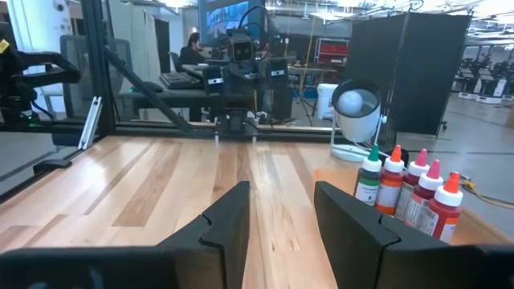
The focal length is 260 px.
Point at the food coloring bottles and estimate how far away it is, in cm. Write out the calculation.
Position in the image: (391, 191)
Edges: (381, 177), (401, 181)
Span in pixels = sqrt((401 - 381)^2 + (181 - 177)^2) = 20 px
Actual span: about 3.0 cm
Depth = focal length * actual span / span in pixels = 260 * 3.0 / 20 = 39.0 cm
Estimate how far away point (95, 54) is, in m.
0.654
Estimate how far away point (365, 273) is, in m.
0.066
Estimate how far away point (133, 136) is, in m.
0.735
